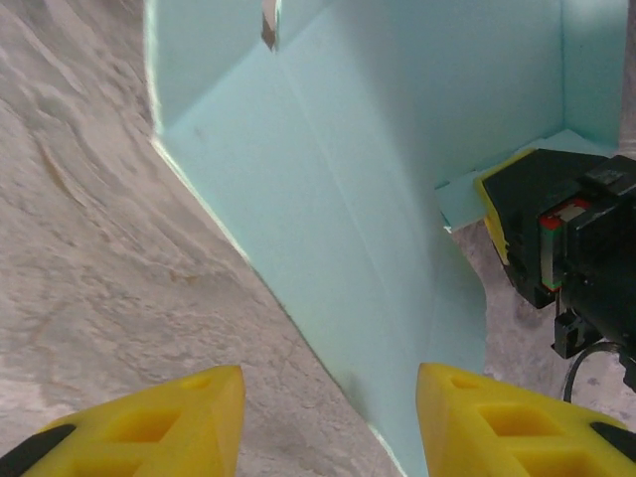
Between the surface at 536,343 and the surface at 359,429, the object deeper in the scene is the surface at 536,343.
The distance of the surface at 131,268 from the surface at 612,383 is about 672 millimetres.
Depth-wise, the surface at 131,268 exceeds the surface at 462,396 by 81 millimetres.
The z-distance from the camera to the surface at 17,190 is 127 millimetres.
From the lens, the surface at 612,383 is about 561 millimetres away.
